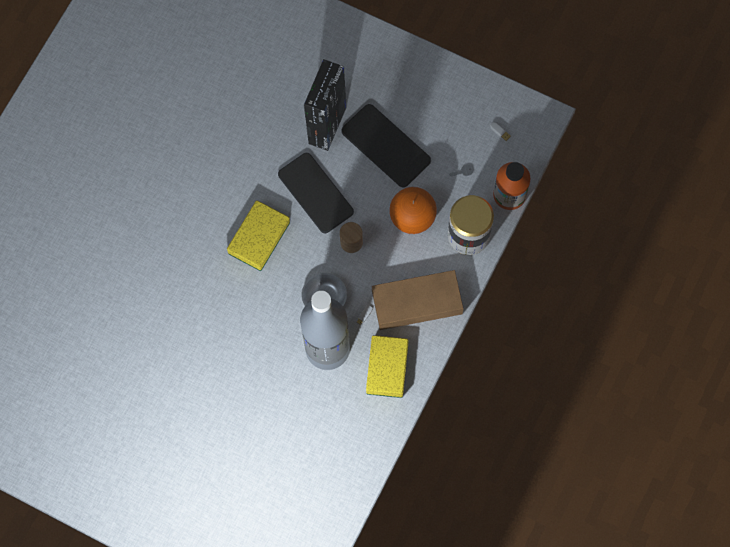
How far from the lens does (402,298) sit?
9.007 ft

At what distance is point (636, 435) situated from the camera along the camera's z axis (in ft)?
11.637

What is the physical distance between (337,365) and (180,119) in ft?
1.765

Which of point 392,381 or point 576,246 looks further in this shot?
point 576,246

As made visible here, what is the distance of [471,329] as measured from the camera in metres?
3.621

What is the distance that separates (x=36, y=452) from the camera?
2714 millimetres

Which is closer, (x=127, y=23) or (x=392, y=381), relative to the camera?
(x=392, y=381)

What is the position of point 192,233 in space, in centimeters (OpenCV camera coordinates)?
(-30.2, -6.9, 282.4)

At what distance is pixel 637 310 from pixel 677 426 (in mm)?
277

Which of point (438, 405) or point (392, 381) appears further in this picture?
point (438, 405)

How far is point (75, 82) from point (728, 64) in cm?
164.7

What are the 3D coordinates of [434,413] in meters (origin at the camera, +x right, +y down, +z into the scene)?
(0.154, 0.310, 3.567)

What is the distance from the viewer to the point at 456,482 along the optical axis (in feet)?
11.553

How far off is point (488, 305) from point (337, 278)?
3.027 feet

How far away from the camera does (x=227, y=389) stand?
274.2cm

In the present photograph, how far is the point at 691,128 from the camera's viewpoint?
147.88 inches

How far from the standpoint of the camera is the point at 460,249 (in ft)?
9.139
